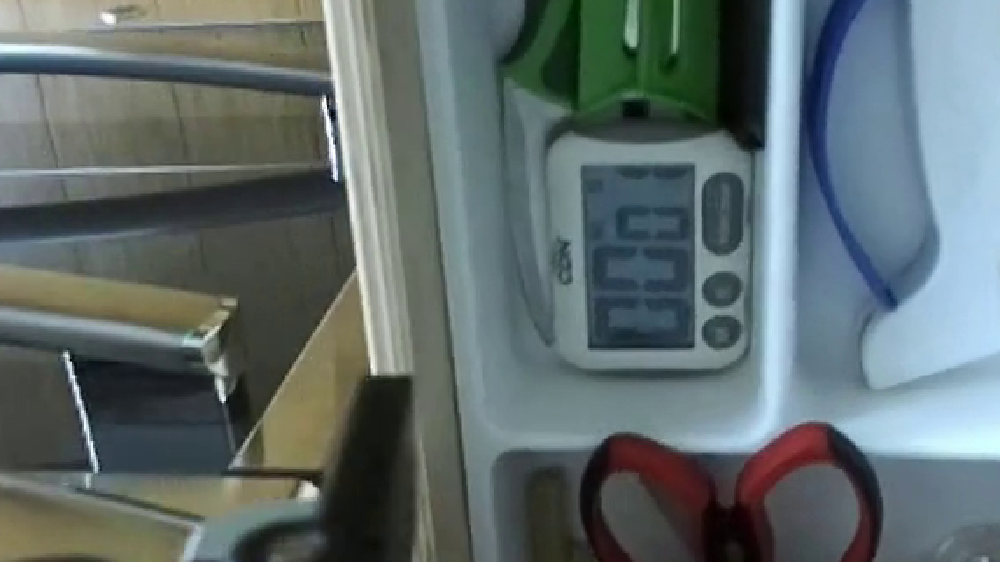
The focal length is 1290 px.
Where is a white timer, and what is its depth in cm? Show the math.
Pixel: (650, 179)
Endpoints: (649, 121), (649, 370)
Size in pixels = 370 - 121 = 249 px
True size ≈ 8.1 cm
Distance from the camera = focal length × true size / size in pixels = 1290 × 8.1 / 249 = 42.0 cm
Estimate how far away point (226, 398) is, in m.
0.447
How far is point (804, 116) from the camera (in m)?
0.381
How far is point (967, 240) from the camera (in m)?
0.379
